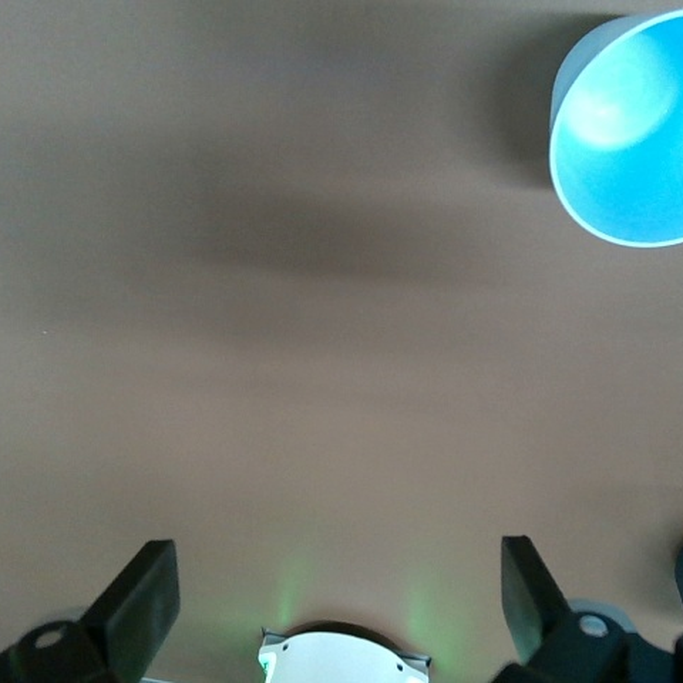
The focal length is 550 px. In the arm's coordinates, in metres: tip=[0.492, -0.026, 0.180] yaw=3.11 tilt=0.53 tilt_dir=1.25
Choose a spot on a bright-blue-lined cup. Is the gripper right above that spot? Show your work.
Bright-blue-lined cup: at (673, 120)
Going straight down, the gripper lands at: (408, 259)
Gap right in the image ~ 0.115 m
Gap up in the image ~ 0.084 m
Image right, in the arm's axes = (cos(yaw), sin(yaw)) = (cos(3.11), sin(3.11)) = (-1.000, 0.032)
Image up, in the arm's axes = (-sin(yaw), cos(yaw)) = (-0.032, -1.000)
Move = gap right * image right + gap up * image up = 0.115 * (-1.000, 0.032) + 0.084 * (-0.032, -1.000) = (-0.118, -0.080) m
Goal = tip + move = (0.492, -0.026) + (-0.118, -0.080) = (0.374, -0.106) m
Length of the move = sqrt((-0.118)**2 + (-0.080)**2) = 0.143 m
Lined up (within 0.02 m)? 0.143 >= 0.02, so no
